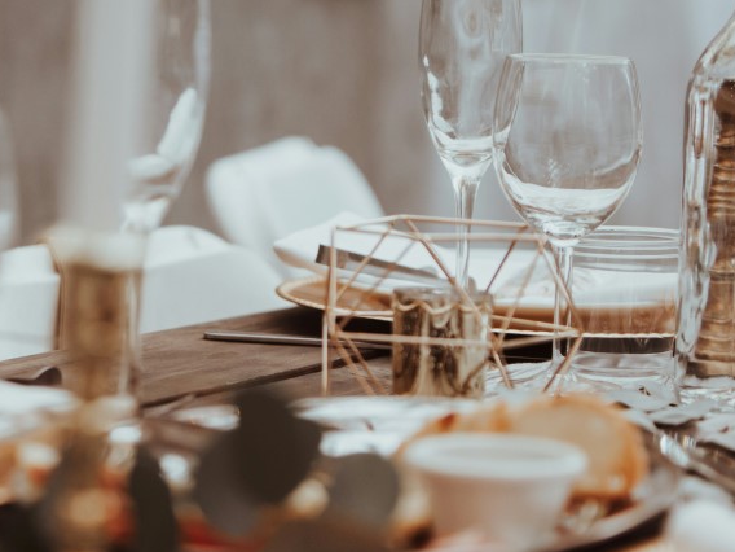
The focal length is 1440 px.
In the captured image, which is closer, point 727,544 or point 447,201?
point 727,544

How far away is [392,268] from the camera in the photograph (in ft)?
3.89

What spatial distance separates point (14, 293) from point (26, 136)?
1920 millimetres

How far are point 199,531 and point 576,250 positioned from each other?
1.98ft

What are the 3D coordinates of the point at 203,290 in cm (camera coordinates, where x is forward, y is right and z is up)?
(160, -18, -2)

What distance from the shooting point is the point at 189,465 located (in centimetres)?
62

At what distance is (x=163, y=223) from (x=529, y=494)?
2.97 meters

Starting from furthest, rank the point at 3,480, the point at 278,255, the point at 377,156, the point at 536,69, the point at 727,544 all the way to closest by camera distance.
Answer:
the point at 377,156 > the point at 278,255 > the point at 536,69 > the point at 3,480 > the point at 727,544

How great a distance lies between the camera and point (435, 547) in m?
0.59

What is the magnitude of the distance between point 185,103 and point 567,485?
0.43 m

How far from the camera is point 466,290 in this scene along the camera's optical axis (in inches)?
37.9

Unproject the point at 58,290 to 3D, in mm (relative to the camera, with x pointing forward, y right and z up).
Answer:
(1372, -296, -15)

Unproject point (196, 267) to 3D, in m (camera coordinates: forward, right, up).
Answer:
(1.59, -0.19, 0.01)

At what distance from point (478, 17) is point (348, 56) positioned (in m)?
3.29

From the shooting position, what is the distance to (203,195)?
3.80m

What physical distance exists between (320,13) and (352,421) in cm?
349

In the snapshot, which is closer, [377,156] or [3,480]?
[3,480]

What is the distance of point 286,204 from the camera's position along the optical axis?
6.52ft

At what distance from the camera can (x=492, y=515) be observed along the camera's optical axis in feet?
1.92

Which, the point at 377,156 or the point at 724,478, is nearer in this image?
the point at 724,478

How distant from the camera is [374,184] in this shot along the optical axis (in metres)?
4.57

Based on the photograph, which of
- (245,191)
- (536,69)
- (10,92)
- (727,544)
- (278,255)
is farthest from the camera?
(10,92)

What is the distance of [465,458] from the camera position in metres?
0.62
